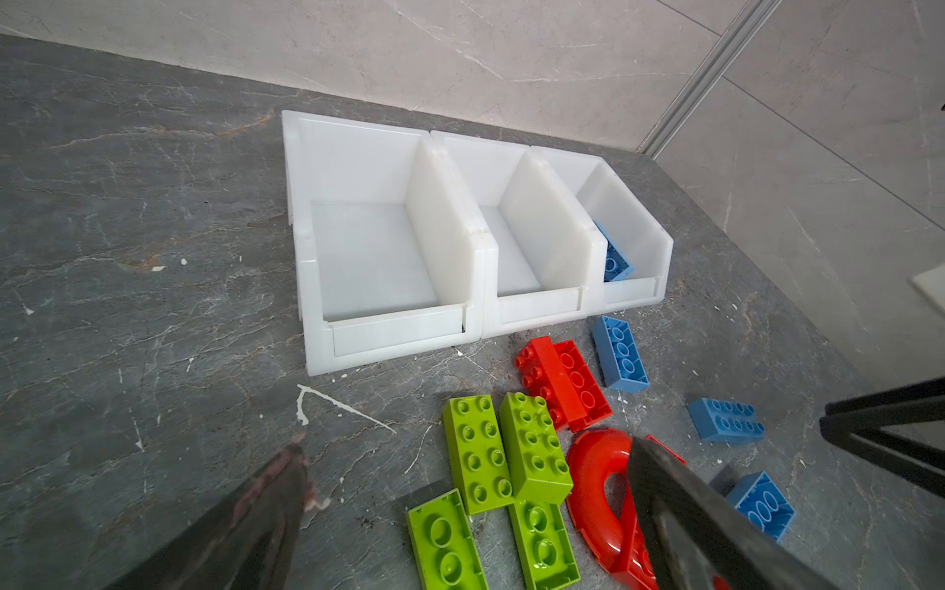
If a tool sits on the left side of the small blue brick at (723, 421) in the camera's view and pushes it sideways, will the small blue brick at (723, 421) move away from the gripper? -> yes
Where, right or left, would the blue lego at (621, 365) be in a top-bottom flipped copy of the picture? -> right
